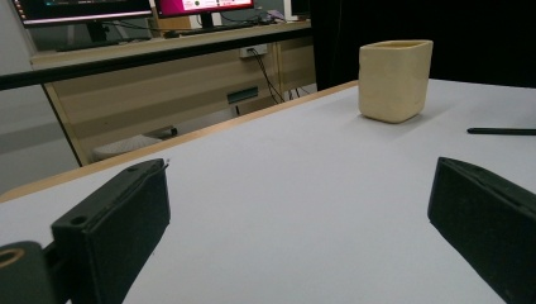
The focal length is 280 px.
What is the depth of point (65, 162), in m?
1.224
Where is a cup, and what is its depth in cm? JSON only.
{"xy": [395, 60], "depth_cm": 37.1}
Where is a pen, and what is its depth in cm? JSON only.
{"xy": [497, 131], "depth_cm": 34.8}
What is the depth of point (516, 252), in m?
0.064
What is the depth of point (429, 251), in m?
0.200
